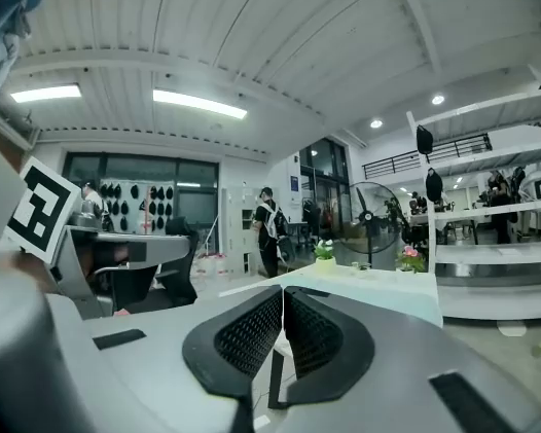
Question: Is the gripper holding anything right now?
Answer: No, there is nothing to be seen held between its black fingers.

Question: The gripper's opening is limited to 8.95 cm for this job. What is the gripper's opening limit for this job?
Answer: The opening limit is 8.95 cm.

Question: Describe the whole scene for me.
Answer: The gripper's two dark fingers point into a large room with a white ribbed ceiling and bright lights. Ahead is a pale table with flowers on it, with a big black fan behind it and white shelves to the right. A person with a backpack stands near the middle, and many dark items hang in rows on the left.

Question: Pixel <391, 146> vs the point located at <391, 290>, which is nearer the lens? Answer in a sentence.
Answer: From the camera's viewpoint, the closer of pixel <391, 146> and the point located at <391, 290> is the point located at <391, 290>.

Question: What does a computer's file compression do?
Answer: It makes files take up less space.

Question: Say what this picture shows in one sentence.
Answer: A wide-angle view from a gripper shows a bright indoor workspace with a light-coloured table, a large black fan, shelves and a few people in the background.

